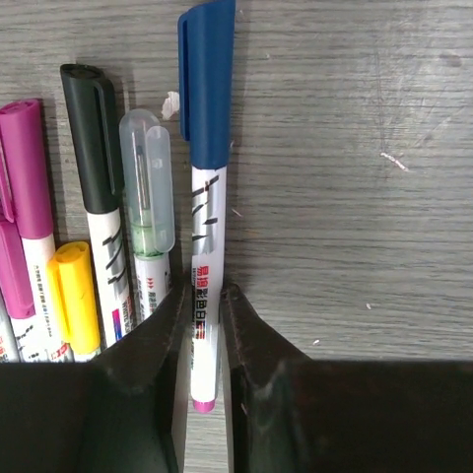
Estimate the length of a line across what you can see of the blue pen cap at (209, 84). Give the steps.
True size ≈ 1.3 cm
Opposite edges: (179, 84), (231, 84)
Size in pixels = 231 − 179 = 52 px
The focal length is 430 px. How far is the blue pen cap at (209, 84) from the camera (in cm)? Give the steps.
Depth = focal length × true size ÷ size in pixels = 430 × 1.3 ÷ 52 = 10.8 cm
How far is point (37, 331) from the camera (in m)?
0.156
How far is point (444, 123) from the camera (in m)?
0.116
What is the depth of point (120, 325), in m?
0.148
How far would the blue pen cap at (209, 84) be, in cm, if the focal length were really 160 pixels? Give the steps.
Depth = focal length × true size ÷ size in pixels = 160 × 1.3 ÷ 52 = 4.0 cm
